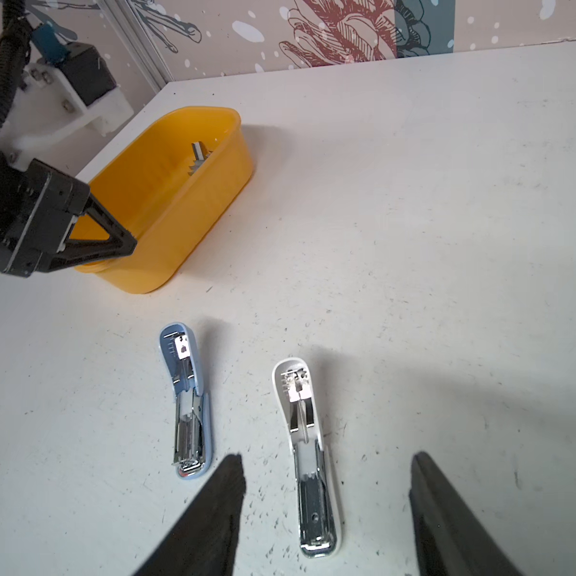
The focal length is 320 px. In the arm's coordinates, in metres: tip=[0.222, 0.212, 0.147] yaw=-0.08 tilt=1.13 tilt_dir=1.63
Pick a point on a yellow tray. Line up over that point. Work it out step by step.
Yellow tray: at (179, 222)
Spot straight below the gripper: (388, 505)
Error right in the image: about -0.183 m
Error up in the image: about 0.237 m
Image right, in the arm's axes = (cos(yaw), sin(yaw)) = (cos(-0.08), sin(-0.08)) = (0.997, -0.080)
Image up, in the arm's axes = (-sin(yaw), cos(yaw)) = (0.080, 0.997)
Move = error right * image right + error up * image up = -0.183 * (0.997, -0.080) + 0.237 * (0.080, 0.997) = (-0.163, 0.251) m
Target = tip + move = (0.222, 0.212) + (-0.163, 0.251) = (0.059, 0.463) m
Distance to move = sqrt((-0.163)^2 + 0.251^2) = 0.299 m
Lined up before moving (within 0.02 m)? 0.299 >= 0.02, so no
